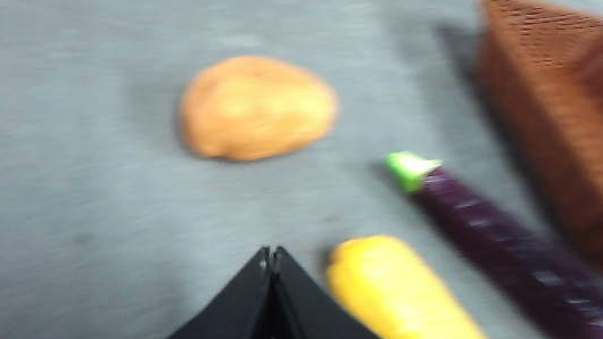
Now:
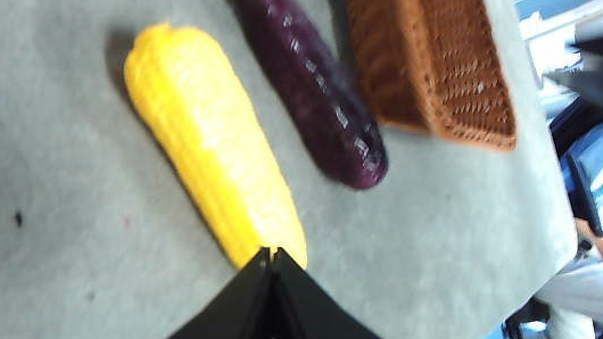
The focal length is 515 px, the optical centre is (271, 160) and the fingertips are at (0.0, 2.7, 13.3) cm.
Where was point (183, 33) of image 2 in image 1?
[372, 240]
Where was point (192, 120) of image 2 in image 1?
[385, 309]
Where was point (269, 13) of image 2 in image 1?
[445, 202]
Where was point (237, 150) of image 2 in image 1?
[436, 331]
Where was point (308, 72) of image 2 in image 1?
[498, 243]
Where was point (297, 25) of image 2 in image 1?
[474, 206]
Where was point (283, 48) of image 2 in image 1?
[466, 227]
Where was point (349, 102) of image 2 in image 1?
[552, 261]
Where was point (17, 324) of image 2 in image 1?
out of view
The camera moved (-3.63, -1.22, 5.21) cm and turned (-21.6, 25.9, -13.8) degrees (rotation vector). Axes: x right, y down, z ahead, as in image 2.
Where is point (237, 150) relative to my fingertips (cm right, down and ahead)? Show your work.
Match in image 1: (436, 331)
Lens distortion: small
With the camera's turn undone = (436, 331) rotated by (21.6, -25.9, 13.8) degrees = (175, 132)
Disparity in x = 175 - 237 = -62 px
Pixels from centre = 175 - 271 = -96 px
Depth = (focal length · move right - pixels from centre · move ahead) / disparity = (515 · (-3.63) - (-96) · 5.21) / (-62) = (-1869.45 - (-500.16)) / (-62) = -1369.29 / (-62) = 22.1 cm
Right of the camera = (x - centre x) · depth / focal length = (237 - 271) · 22.1 / 515 = -1.5 cm
Down from the camera = (y - centre y) · depth / focal length = (150 - 160) · 22.1 / 515 = -0.4 cm
From the fingertips = (right, down, depth) - fingertips = (-1.5, -0.4, 22.1) - (0.0, 2.7, 13.3) = (-1.5, -3.1, 8.8) cm
Would closing now pinch that exact spot? no
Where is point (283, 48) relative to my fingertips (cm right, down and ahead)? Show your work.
Match in image 1: (466, 227)
Lens distortion: small
With the camera's turn undone = (466, 227) rotated by (21.6, -25.9, 13.8) degrees = (228, 45)
Disparity in x = 228 - 283 = -55 px
Pixels from centre = 228 - 271 = -43 px
Depth = (focal length · move right - pixels from centre · move ahead) / disparity = (515 · (-3.63) - (-43) · 5.21) / (-55) = (-1869.45 - (-224.03)) / (-55) = -1645.42 / (-55) = 29.9 cm
Right of the camera = (x - centre x) · depth / focal length = (283 - 271) · 29.9 / 515 = 0.7 cm
Down from the camera = (y - centre y) · depth / focal length = (48 - 160) · 29.9 / 515 = -6.5 cm
From the fingertips = (right, down, depth) - fingertips = (0.7, -6.5, 29.9) - (0.0, 2.7, 13.3) = (0.7, -9.2, 16.6) cm
Would closing now pinch that exact spot? no
